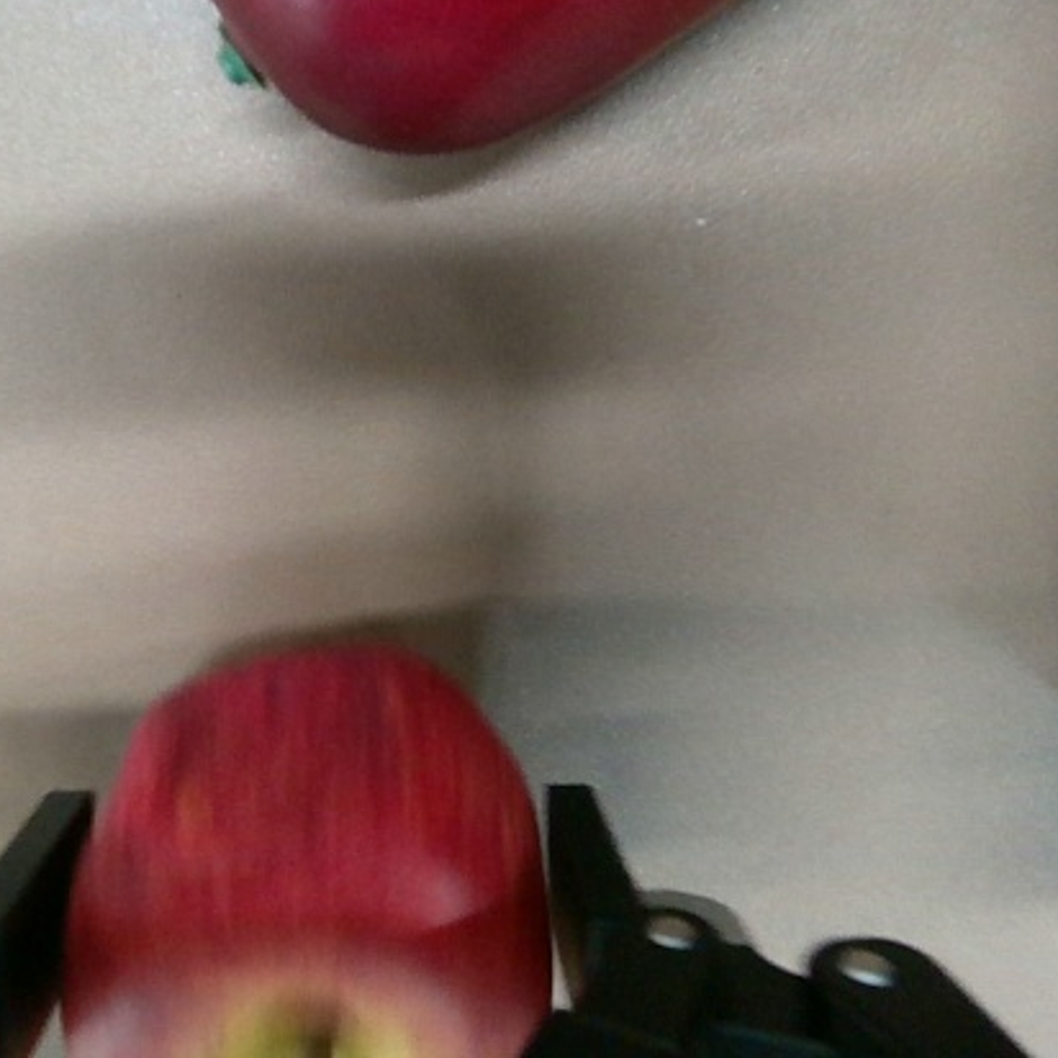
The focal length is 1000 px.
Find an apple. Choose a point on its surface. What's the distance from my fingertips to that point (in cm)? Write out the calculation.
Where the fingertips would meet: at (323, 829), depth ~ 16.4 cm
Apple: at (312, 866), depth ~ 11.7 cm
Ahead = object depth - fingertip depth = 11.7 - 16.4 = -4.7 cm
Right of the fingertips ~ 0.2 cm
Down from the fingertips ~ -1.3 cm
Distance = sqrt(ahead**2 + right**2 + down**2) = sqrt((-4.7)**2 + 0.2**2 + (-1.3)**2) = 4.9 cm
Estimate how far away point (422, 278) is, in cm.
14.5
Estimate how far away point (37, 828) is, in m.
0.141
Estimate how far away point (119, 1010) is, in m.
0.116
